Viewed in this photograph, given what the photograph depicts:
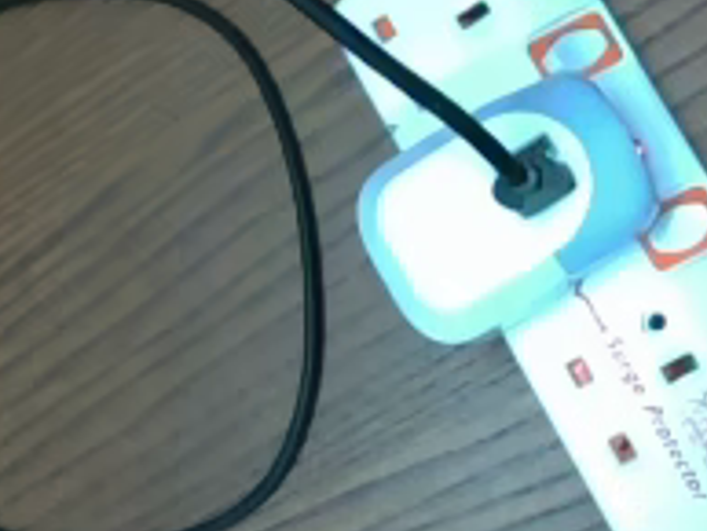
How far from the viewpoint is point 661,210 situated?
31.2 cm

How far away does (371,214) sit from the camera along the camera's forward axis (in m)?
0.304

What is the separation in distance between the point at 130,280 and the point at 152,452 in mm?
56

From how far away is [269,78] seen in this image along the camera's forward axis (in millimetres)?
372

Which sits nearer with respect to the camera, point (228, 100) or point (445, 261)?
point (445, 261)

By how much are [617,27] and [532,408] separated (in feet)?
0.356

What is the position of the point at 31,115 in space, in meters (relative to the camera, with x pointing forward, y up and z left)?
(0.399, 0.050, 0.108)

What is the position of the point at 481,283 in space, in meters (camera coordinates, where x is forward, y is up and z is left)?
(0.291, -0.005, -0.031)

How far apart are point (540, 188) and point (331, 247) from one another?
0.328 feet

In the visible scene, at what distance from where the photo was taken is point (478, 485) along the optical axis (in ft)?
1.124

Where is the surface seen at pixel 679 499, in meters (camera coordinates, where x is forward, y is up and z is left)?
(0.301, -0.060, -0.082)

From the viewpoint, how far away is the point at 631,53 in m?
0.323

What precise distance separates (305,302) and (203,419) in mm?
50

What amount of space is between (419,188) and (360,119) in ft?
0.237

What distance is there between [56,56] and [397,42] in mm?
127

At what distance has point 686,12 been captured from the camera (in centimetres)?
33.9

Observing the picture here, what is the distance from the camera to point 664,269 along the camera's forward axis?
30.9 centimetres

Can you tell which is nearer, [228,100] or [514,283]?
[514,283]

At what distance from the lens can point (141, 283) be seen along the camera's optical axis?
381mm

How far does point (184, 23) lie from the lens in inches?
15.14
